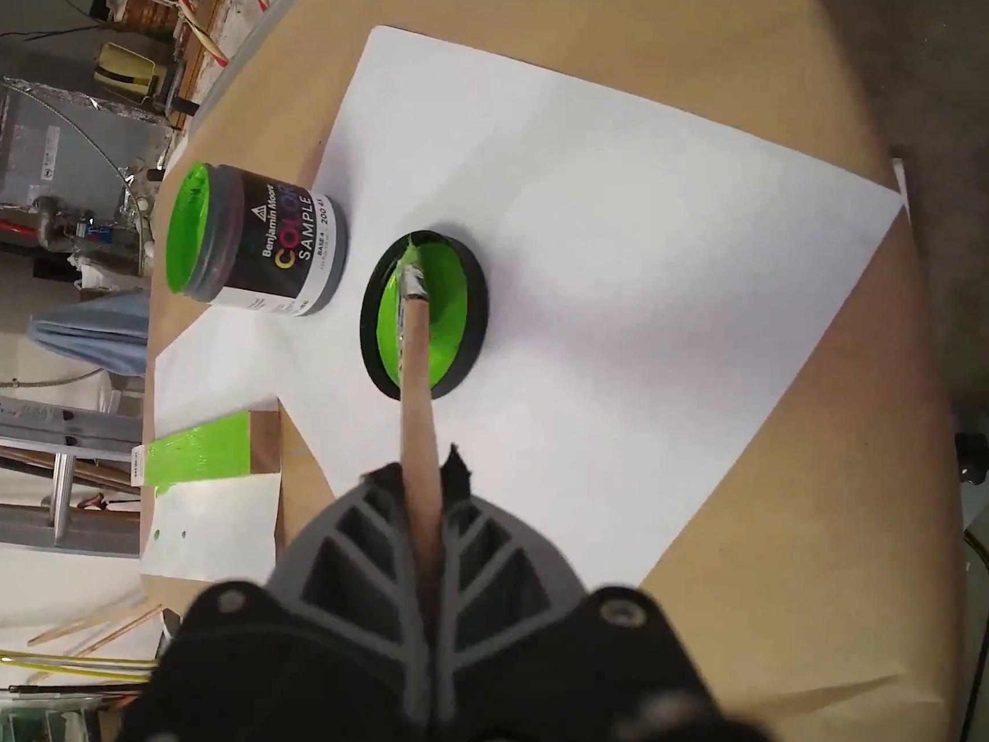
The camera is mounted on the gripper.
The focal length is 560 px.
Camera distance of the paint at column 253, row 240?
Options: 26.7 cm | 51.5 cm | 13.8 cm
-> 26.7 cm
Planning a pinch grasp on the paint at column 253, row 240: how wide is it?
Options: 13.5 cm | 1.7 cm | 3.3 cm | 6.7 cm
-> 6.7 cm
